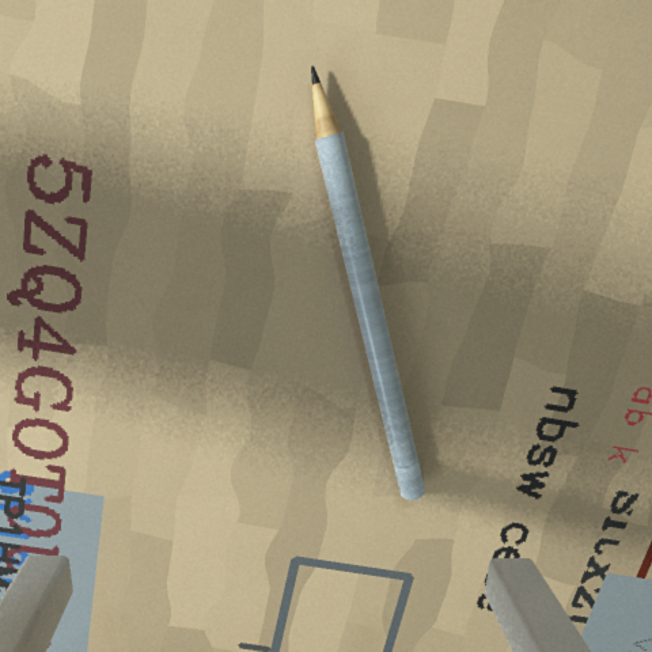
[request] Which way, and how far, should the hand shift sideways to be centered on the spot at (413, 649)? I need it in inches. No need to be exact. Format: JSON Positive means left.
[reply] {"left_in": -2}
[request] Which way, and how far, should the hand shift sideways to be centered on the pen? I need it in inches. No need to be exact. Format: JSON Use signs: + is left.
[reply] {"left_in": -1}
[request] For the gripper to line up with the spot at (413, 649), what vertical move in the gripper frame is needed? I need it in inches. No need to be exact. Format: JSON Positive means up.
[reply] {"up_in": -4}
